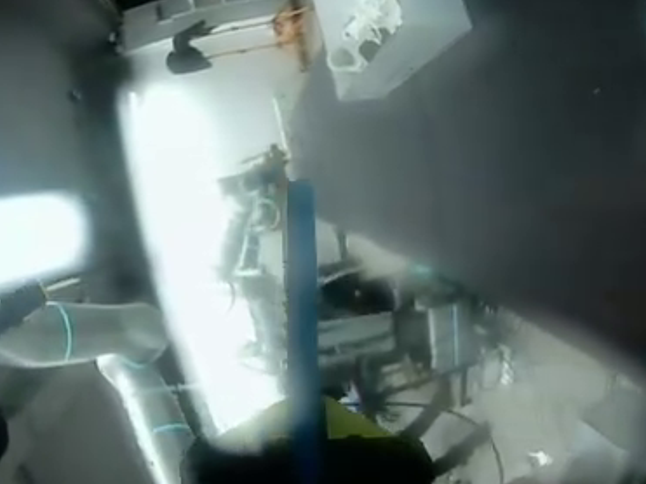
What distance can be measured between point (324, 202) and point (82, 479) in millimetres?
3424

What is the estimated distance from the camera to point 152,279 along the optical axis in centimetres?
426.1

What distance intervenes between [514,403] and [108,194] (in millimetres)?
4686

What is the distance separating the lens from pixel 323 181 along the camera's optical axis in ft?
5.575

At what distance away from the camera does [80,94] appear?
3439 millimetres

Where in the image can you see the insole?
(302, 349)

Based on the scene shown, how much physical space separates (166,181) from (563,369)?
14.452 feet

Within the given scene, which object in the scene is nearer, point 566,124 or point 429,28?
point 566,124

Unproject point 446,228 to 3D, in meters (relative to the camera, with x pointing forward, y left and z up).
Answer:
(0.621, -0.217, 0.025)

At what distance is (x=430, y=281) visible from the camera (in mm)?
2245

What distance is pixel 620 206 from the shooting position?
0.248m

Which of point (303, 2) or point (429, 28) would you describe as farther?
point (303, 2)

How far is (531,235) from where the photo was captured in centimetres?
39.3

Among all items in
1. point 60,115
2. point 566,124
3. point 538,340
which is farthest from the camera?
point 60,115

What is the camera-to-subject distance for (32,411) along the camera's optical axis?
2.059 metres

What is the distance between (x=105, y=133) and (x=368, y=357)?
4.153m

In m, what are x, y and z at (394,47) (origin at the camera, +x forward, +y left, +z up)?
(0.448, -0.098, 0.267)

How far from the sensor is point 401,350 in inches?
82.07
